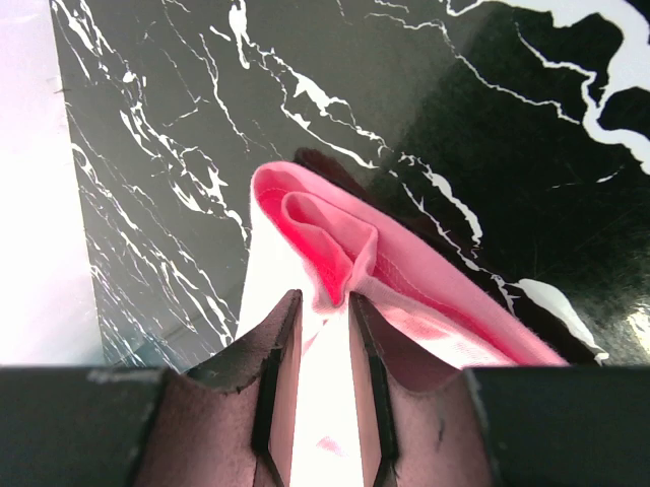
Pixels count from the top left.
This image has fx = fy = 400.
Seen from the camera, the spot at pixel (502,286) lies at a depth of 0.121 m.
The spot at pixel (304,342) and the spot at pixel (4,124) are 0.265 m apart.
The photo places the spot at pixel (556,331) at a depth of 0.116 m.
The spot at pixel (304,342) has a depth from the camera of 0.167 m.
